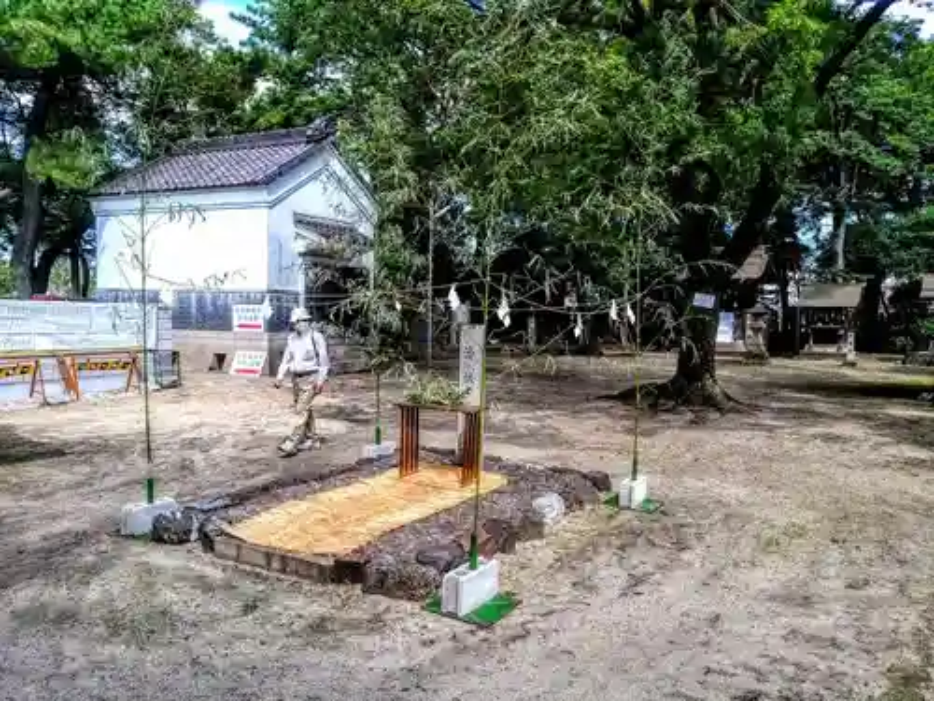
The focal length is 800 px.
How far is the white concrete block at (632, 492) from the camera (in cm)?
773.4
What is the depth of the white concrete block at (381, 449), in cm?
928.9
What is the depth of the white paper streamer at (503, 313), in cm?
613.7
